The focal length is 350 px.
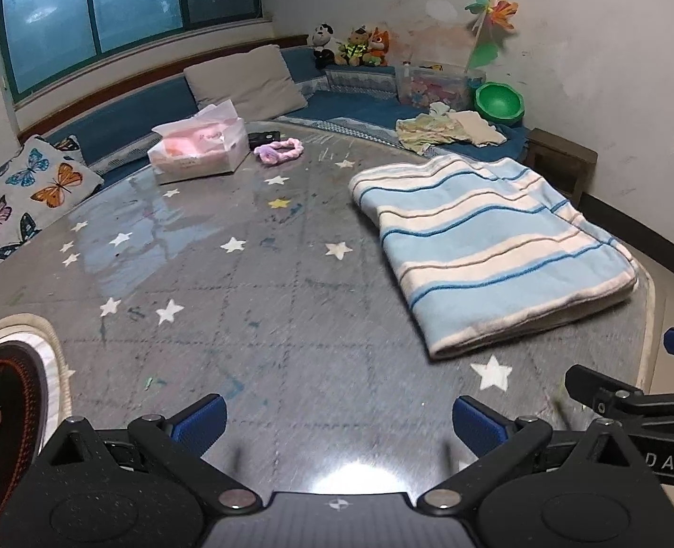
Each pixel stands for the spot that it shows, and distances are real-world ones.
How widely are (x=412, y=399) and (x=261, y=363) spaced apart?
0.310 feet

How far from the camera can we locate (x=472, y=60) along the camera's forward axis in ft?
4.820

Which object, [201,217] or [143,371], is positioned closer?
[143,371]

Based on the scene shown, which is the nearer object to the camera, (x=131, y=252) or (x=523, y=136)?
(x=131, y=252)

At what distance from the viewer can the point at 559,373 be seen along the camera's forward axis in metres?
0.186

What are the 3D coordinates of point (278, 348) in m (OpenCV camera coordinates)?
(-0.038, 0.047, 0.219)

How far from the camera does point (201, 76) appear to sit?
1.570 m

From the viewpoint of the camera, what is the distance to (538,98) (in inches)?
55.33

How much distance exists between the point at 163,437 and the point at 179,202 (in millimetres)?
370

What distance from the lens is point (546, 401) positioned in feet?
0.567

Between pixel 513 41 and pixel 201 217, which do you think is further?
pixel 513 41

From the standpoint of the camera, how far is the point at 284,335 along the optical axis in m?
0.226

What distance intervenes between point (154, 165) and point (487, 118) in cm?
155.0

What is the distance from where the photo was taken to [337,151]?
0.465m

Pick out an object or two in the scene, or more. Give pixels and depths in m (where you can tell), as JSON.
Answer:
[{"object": "tissue box", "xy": [199, 145], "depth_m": 0.416}, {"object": "pink hair band", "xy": [278, 149]}, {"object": "grey star-patterned table", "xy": [253, 340], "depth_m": 0.225}]

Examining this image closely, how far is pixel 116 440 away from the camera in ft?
0.259

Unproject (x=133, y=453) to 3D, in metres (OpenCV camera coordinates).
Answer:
(-0.059, 0.049, 0.078)

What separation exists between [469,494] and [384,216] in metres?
0.232
